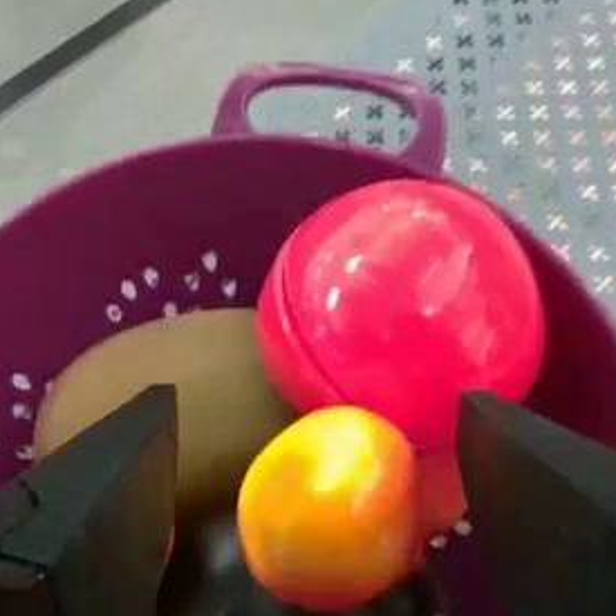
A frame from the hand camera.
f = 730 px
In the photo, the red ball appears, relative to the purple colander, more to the right.
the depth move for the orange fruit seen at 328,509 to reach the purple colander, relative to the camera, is farther
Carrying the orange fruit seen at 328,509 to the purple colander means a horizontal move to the left in the frame.
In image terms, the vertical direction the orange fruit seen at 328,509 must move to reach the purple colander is up.
